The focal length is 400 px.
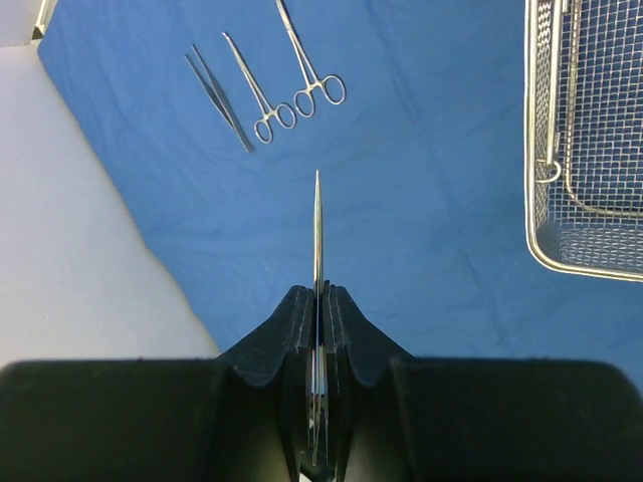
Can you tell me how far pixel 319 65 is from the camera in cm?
38.6

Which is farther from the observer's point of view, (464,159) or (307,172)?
(307,172)

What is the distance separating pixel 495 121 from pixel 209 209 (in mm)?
426

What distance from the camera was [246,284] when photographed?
649mm

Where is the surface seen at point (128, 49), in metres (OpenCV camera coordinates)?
(-0.260, -0.258, 0.532)

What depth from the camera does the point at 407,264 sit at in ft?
1.453

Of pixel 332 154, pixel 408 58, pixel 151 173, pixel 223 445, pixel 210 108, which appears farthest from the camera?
pixel 151 173

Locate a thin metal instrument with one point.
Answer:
(317, 226)

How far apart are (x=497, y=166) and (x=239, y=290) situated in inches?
18.29

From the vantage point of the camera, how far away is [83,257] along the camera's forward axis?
0.697 metres

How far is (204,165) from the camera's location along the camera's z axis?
560mm

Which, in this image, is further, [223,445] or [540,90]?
[540,90]

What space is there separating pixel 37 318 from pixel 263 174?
0.461 m

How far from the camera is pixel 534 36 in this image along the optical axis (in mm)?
225

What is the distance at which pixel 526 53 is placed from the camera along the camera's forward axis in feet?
0.757

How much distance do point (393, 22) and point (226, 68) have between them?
0.210 metres

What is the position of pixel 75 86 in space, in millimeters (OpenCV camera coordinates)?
(-407, -255, 653)

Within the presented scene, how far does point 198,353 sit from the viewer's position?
2.695ft
